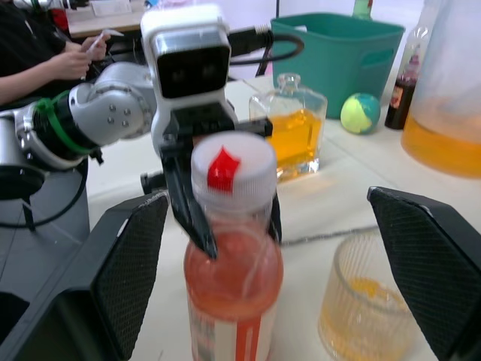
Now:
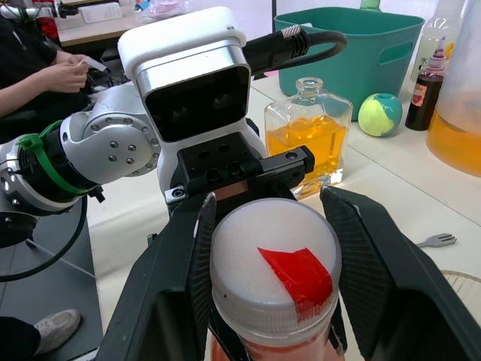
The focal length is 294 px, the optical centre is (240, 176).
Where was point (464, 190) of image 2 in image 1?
[428, 184]
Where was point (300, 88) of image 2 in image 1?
[281, 82]
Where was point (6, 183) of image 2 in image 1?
[22, 140]
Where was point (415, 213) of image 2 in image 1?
hidden
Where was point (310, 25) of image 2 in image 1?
[302, 27]
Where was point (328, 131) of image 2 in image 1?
[306, 123]
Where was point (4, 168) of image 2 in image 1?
[21, 128]
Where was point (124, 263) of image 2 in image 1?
hidden
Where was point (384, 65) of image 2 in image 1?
[366, 68]
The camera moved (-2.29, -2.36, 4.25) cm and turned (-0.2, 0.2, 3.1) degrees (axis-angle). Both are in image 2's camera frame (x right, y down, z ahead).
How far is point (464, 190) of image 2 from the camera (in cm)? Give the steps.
In image 1: (428, 184)
Lens distortion: too large to triangulate
Depth by eye ≈ 37.4 cm
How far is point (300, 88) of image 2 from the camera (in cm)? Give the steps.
In image 1: (281, 82)
Lens distortion: small
With the camera's turn undone = (281, 82) rotated by (0.2, -0.2, -3.1) degrees = (275, 79)
Shift in x = 275 − 300 = -25 px
Pixels from centre = 275 − 240 = 35 px
Depth = (focal length × move right − pixels from centre × move ahead) / shift = (294 × (-2.29) − 35 × 4.25) / (-25) = (-673.26 − 148.75) / (-25) = -822.01 / (-25) = 32.9 cm
